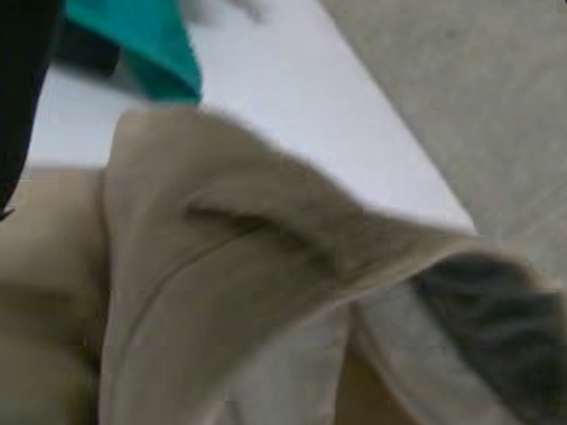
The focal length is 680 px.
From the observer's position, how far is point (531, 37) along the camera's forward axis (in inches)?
24.77

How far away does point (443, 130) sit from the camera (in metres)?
0.693

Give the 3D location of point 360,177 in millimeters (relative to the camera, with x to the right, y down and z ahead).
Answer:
(66, -30, 570)

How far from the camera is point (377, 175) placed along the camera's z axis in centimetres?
59.7

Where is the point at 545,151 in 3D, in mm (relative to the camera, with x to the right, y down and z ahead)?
(250, -59, 622)

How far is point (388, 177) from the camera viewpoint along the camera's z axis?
1.996 feet

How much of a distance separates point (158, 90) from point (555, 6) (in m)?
0.400

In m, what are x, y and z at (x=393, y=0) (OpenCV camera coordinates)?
(0.120, -0.230, 0.729)

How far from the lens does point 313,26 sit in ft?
2.408

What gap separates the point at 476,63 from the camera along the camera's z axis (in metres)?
0.667

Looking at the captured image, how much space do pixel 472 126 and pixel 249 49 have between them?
0.236 m

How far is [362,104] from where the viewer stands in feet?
2.242

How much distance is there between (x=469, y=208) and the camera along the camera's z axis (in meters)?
0.675

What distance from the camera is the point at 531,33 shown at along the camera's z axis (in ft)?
2.064
